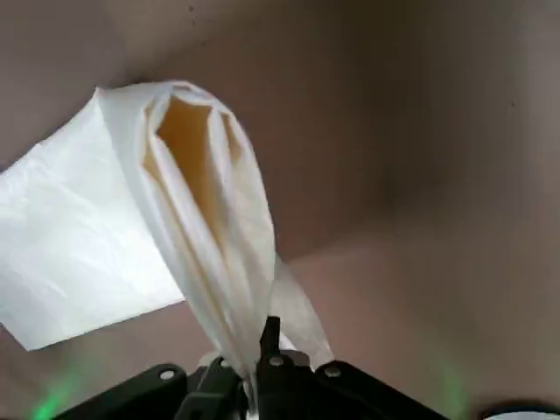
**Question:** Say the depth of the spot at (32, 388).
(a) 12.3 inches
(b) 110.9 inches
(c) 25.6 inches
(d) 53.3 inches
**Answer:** c

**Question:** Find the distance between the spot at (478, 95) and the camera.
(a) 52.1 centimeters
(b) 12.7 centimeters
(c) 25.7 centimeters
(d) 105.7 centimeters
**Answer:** c

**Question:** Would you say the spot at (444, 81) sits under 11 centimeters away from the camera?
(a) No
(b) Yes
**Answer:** a

